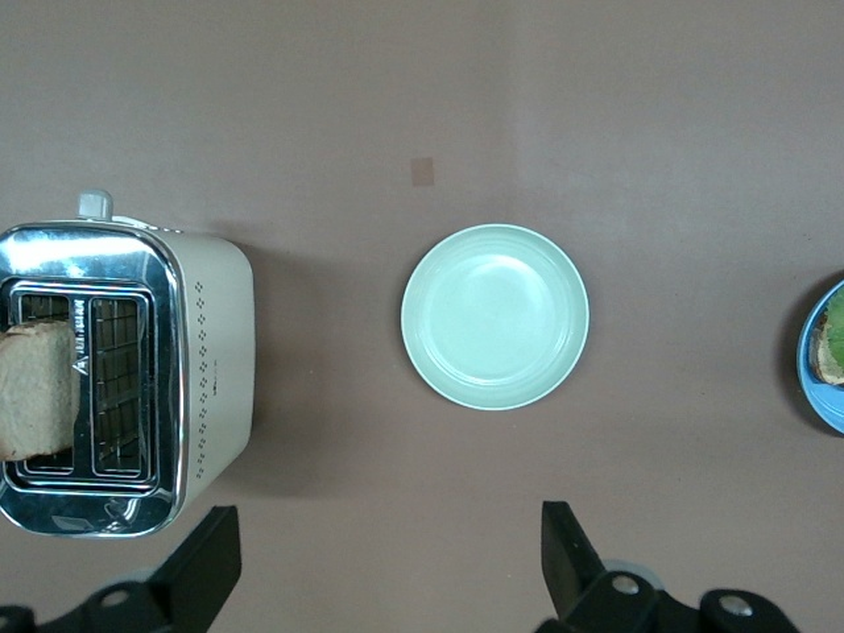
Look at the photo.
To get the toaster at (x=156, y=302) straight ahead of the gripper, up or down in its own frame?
up
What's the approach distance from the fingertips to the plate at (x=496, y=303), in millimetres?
397
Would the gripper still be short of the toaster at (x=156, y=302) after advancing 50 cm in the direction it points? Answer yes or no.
no
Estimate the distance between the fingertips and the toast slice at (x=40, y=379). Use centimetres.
35
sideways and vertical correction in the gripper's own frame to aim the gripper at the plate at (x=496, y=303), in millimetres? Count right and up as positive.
(+86, +47)
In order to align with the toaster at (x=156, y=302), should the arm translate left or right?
left
